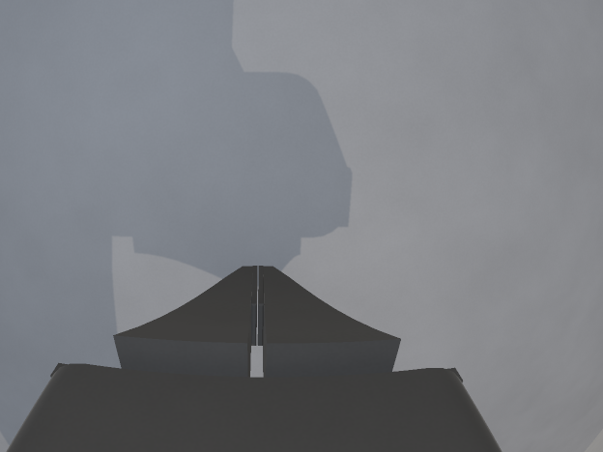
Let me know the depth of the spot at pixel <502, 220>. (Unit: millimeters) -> 150 millimeters
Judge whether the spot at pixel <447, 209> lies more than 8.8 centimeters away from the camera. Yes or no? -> Yes
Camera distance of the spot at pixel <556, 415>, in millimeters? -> 219 millimeters
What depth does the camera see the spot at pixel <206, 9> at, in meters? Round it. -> 0.11 meters
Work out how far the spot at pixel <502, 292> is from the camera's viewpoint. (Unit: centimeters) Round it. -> 16 centimeters
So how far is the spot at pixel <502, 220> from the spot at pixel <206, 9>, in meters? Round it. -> 0.15 meters
